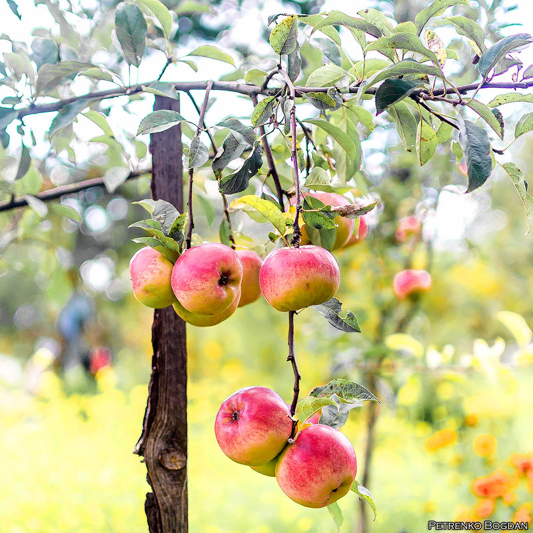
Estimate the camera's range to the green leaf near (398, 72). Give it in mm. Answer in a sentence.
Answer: The depth is 663 millimetres.
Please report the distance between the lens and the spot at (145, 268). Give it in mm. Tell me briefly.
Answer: Looks like 729 millimetres.
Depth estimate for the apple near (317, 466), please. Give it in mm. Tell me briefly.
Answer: Around 696 millimetres.
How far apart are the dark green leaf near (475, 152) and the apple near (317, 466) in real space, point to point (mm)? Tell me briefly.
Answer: roughly 317 millimetres
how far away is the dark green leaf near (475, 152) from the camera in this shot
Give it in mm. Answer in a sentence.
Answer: It's 631 millimetres away.
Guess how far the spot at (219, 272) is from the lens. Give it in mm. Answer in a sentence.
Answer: It's about 700 millimetres away.
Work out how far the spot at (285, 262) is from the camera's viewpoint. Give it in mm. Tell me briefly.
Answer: About 673 millimetres.
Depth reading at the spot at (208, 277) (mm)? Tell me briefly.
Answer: 686 millimetres or so.
